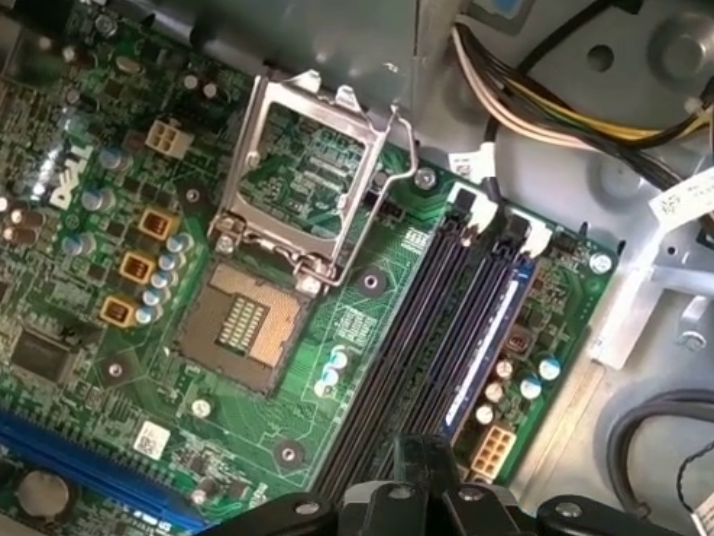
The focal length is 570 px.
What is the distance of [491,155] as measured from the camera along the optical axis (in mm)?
209

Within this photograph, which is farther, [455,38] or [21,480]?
[21,480]

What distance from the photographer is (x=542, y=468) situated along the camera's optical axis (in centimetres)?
23.0

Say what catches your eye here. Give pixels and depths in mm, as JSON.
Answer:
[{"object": "ram", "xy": [494, 332], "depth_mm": 187}, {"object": "open socket", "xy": [259, 320], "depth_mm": 221}]

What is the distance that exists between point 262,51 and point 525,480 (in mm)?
195

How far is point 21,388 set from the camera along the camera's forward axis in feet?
0.762

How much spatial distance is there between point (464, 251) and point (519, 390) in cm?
5.8

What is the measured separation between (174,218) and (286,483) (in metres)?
0.112

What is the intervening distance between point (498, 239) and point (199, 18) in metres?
0.133

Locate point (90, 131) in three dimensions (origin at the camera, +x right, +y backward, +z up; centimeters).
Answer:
(-10.1, -22.1, 5.2)

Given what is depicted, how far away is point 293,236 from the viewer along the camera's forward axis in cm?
21.2

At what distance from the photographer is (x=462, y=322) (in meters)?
0.210

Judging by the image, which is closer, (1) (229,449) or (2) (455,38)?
(2) (455,38)

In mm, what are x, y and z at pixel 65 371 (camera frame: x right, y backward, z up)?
(-114, -229, -41)

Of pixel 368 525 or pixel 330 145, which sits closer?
pixel 368 525

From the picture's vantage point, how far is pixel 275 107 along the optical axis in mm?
216

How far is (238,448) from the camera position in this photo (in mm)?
226

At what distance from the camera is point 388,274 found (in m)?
0.217
